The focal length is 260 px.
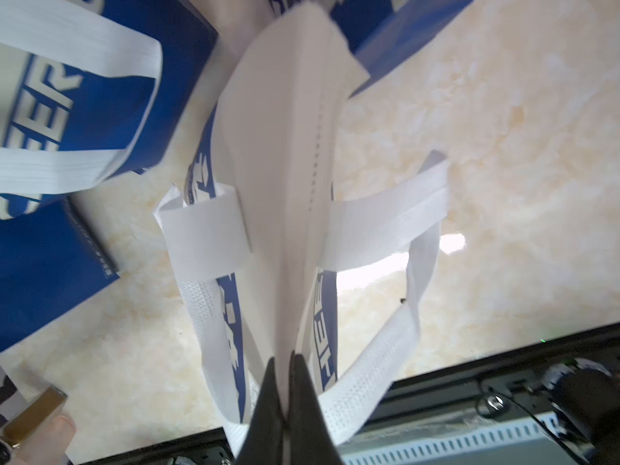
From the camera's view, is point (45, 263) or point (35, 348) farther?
point (35, 348)

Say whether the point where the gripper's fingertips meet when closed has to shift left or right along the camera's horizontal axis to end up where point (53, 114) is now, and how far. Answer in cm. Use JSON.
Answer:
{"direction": "left", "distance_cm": 15.0}

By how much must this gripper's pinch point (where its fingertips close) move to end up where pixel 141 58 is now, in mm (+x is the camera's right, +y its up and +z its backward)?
(-114, 166, -79)

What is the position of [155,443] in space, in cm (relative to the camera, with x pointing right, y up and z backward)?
(-29.4, -37.2, -47.6)

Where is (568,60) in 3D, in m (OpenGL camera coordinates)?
(0.255, 0.160, -0.283)

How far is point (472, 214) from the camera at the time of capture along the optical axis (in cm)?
32.9

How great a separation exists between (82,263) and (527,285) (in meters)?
0.562

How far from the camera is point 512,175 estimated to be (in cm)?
31.5

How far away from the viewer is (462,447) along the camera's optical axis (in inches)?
16.46

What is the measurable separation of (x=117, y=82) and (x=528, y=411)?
51.3 cm

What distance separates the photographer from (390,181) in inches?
12.70

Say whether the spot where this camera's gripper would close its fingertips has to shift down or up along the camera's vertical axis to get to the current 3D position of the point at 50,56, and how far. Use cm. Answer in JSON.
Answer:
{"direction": "up", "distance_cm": 13.7}

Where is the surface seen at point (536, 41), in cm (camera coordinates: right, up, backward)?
(22.4, 17.8, -27.9)

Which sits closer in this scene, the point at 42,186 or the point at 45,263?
the point at 42,186

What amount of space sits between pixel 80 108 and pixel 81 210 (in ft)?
0.898

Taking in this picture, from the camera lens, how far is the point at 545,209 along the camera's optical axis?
1.061 ft

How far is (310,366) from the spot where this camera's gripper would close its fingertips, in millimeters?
27

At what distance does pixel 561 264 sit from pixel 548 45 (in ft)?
0.729

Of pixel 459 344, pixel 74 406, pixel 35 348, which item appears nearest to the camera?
pixel 459 344

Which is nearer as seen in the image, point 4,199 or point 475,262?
point 4,199

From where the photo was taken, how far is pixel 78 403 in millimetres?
462

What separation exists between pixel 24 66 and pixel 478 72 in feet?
1.231

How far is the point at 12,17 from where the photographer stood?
10.6 centimetres

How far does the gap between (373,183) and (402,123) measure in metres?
0.069

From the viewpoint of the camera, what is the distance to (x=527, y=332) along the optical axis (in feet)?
1.203

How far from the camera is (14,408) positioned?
48.8 cm

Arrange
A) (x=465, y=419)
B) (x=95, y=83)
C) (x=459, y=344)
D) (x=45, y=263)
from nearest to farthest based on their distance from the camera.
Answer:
(x=95, y=83) < (x=45, y=263) < (x=459, y=344) < (x=465, y=419)
